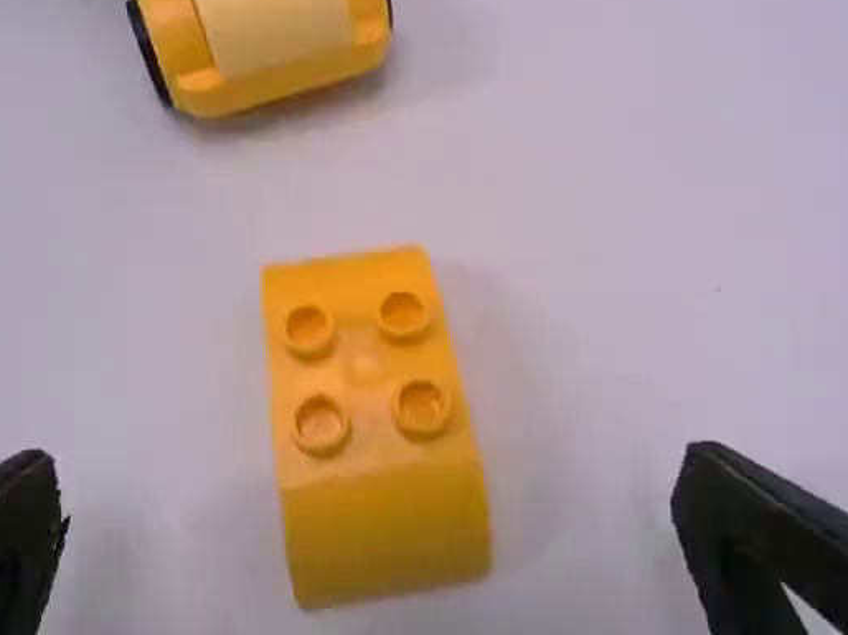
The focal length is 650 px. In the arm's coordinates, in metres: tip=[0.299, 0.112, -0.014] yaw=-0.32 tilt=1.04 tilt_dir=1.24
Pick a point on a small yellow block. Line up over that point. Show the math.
Small yellow block: at (367, 421)
Spot straight below the gripper: (371, 491)
Error right in the image ≈ -0.001 m
Error up in the image ≈ 0.010 m
Image right, in the arm's axes = (cos(yaw), sin(yaw)) = (cos(-0.32), sin(-0.32)) = (0.949, -0.315)
Image up, in the arm's axes = (-sin(yaw), cos(yaw)) = (0.315, 0.949)
Move = error right × image right + error up × image up = -0.001 × (0.949, -0.315) + 0.010 × (0.315, 0.949) = (0.002, 0.010) m
New position = tip + move = (0.299, 0.112) + (0.002, 0.010) = (0.301, 0.122) m
Distance to move = √(0.002² + 0.010²) = 0.010 m
Lined up already (within 0.02 m)? 0.010 < 0.02, so yes
